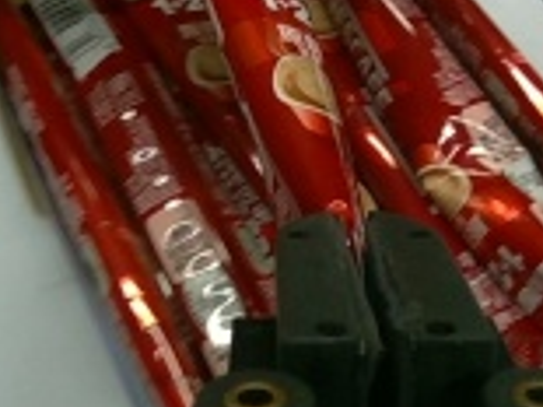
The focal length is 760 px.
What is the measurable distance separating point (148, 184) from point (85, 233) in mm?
19

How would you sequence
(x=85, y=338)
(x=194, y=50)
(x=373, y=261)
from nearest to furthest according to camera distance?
(x=373, y=261), (x=194, y=50), (x=85, y=338)

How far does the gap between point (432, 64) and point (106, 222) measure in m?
0.083

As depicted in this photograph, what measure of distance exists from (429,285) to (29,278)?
0.161 m

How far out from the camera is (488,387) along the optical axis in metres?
0.072

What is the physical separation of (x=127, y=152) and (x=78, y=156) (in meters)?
0.013

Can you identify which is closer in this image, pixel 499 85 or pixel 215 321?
pixel 215 321

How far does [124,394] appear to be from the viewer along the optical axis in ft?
0.648

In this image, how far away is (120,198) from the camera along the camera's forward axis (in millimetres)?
159

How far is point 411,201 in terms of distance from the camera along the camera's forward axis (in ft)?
0.566

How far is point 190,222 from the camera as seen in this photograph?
0.511 feet

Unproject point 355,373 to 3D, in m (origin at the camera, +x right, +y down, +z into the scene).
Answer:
(0.008, 0.017, 0.076)

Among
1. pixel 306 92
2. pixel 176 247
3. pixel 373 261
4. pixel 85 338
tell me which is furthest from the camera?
pixel 85 338

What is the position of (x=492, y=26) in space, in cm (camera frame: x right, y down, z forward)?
(5.1, -4.1, 17.4)

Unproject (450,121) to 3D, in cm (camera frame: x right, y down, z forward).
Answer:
(4.1, -1.9, 17.3)

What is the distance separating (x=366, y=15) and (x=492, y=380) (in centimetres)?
12.5

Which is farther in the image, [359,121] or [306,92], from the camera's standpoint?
[359,121]

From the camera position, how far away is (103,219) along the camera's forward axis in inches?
5.79

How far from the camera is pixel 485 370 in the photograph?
0.076 m

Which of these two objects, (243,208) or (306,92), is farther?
(243,208)

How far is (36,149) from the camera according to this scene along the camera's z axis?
0.526 feet

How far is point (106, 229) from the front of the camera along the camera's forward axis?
0.480 feet
